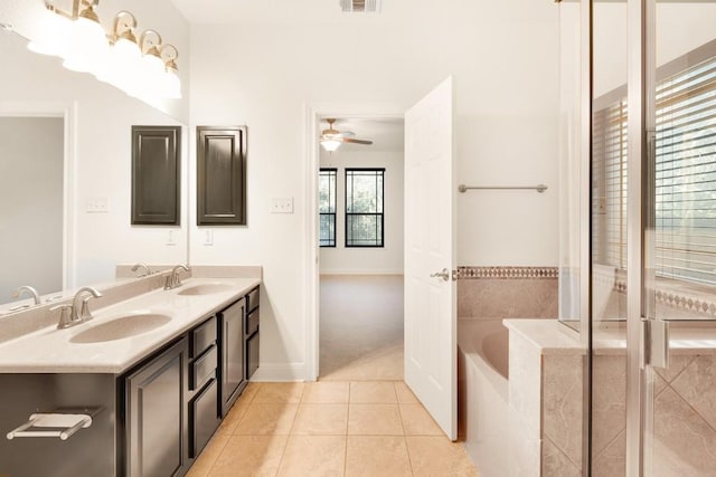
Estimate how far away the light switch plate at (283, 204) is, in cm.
284.8
